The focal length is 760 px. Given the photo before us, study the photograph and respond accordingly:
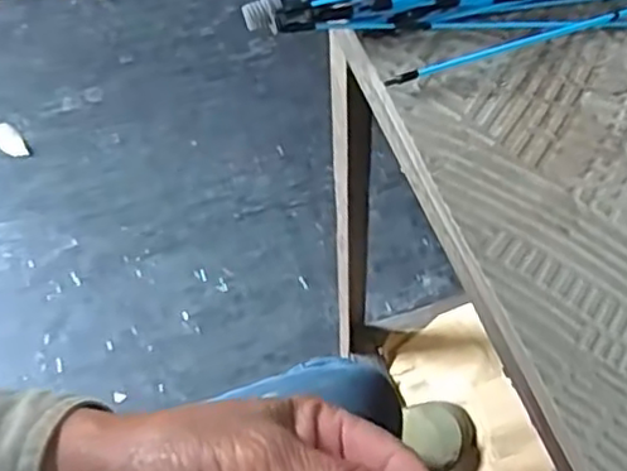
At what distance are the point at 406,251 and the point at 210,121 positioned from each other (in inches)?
16.22

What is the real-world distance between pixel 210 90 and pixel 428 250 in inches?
19.11

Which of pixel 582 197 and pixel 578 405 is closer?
pixel 578 405

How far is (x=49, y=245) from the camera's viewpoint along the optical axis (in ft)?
3.994

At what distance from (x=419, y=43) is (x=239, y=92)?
963 millimetres

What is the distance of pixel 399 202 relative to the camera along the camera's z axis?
4.045ft

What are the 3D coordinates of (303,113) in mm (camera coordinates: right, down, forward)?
(-15, -212, 1310)

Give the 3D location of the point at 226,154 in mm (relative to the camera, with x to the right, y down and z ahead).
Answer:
(-142, -137, 1294)

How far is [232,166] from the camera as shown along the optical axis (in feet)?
4.202

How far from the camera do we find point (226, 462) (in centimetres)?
26.4

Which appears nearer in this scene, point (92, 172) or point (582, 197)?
point (582, 197)

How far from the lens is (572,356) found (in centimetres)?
33.0

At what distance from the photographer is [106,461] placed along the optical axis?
27.9 centimetres

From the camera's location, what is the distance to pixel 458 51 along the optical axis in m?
0.413

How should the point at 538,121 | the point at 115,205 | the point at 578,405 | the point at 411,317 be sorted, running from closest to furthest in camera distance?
1. the point at 578,405
2. the point at 538,121
3. the point at 411,317
4. the point at 115,205

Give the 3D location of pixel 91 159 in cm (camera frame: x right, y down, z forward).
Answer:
(-35.5, -12.5, 128.8)

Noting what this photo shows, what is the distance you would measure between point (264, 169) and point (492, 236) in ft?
3.080

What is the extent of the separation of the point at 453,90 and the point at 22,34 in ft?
3.912

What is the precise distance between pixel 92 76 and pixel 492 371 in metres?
0.873

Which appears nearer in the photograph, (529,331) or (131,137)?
(529,331)

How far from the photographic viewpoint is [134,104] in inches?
52.92

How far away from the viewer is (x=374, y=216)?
122.1 centimetres

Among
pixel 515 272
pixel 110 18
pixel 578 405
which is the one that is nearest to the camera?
pixel 578 405
